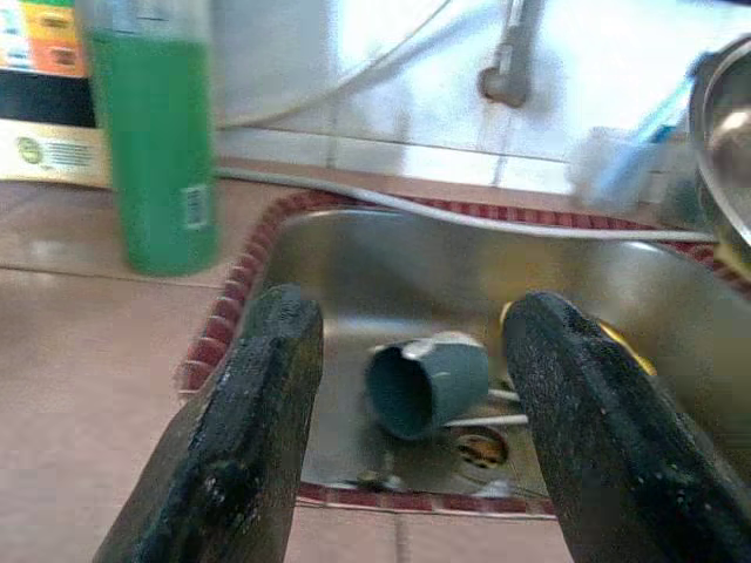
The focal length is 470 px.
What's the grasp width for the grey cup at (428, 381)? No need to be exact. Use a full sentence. The breadth of the grey cup at (428, 381) is about 8 centimeters.
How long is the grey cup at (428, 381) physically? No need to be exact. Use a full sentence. At full length, the grey cup at (428, 381) measures close to 11 centimeters.
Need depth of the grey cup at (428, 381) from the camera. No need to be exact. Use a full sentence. From where the picture was taken, the grey cup at (428, 381) is about 39 centimeters away.
